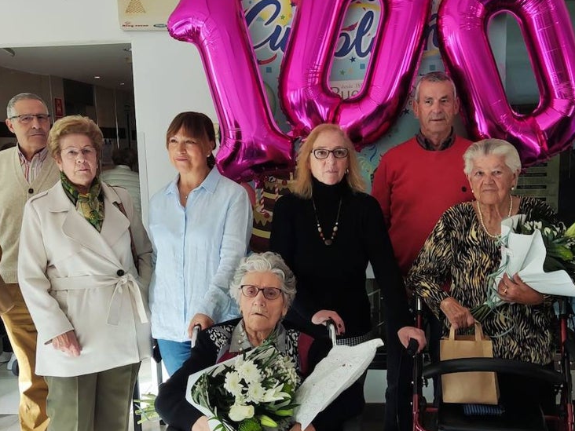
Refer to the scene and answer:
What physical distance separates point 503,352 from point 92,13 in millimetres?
2894

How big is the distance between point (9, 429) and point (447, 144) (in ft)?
9.29

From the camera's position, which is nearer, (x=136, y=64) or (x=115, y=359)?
(x=115, y=359)

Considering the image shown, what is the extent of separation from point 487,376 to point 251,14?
2098 millimetres

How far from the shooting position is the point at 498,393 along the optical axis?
202 cm

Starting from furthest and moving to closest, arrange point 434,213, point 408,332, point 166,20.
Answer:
point 166,20 > point 434,213 > point 408,332

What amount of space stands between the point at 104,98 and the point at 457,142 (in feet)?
28.8

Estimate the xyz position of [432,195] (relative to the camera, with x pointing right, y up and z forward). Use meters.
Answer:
(0.61, 0.08, 2.54)

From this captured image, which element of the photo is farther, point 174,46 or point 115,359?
point 174,46

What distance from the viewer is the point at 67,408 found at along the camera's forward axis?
2287mm

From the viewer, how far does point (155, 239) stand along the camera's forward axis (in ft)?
7.73

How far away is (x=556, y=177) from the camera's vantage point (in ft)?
11.4

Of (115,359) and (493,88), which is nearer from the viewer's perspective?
(115,359)

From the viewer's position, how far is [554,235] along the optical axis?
1959mm

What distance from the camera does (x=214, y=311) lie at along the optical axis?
2157 millimetres

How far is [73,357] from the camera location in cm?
223

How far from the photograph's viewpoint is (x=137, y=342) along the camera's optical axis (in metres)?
2.35

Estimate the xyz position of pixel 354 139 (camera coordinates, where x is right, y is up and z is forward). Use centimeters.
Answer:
(31, 35, 279)

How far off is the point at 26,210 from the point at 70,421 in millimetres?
816

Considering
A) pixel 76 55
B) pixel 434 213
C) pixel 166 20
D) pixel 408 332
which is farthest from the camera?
pixel 76 55

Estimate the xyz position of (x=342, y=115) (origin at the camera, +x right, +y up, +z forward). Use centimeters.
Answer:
(25, 45, 276)

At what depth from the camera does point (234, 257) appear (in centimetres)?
223

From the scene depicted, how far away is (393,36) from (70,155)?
1504 mm
